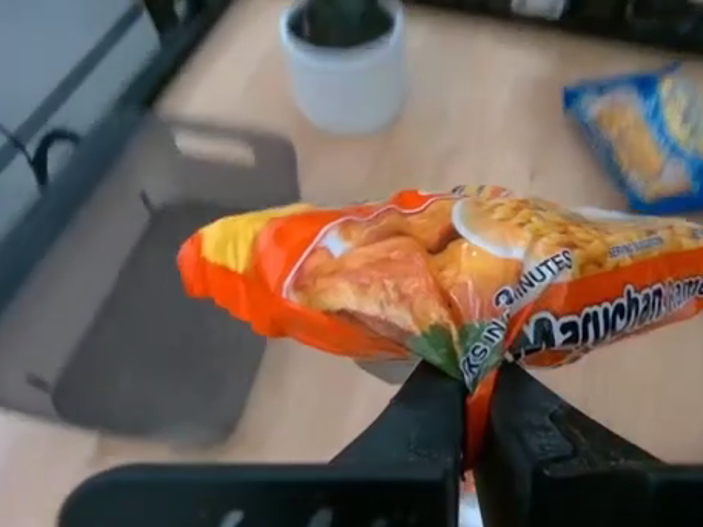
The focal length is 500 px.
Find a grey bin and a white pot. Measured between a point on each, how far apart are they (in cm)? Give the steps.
Grey bin: pixel (73, 341), depth ~ 32.5 cm
White pot: pixel (347, 79), depth ~ 38.5 cm
Gap across the image ~ 26.0 cm
Depth gap = 38.5 - 32.5 = 6.0 cm
Distance = sqrt(gap across the image**2 + depth gap**2) = sqrt(26.0**2 + 6.0**2) = 26.7 cm
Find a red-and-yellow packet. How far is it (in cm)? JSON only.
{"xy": [470, 278], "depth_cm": 9.6}
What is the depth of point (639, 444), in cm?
30.4
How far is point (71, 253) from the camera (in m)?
0.32
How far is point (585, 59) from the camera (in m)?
0.48
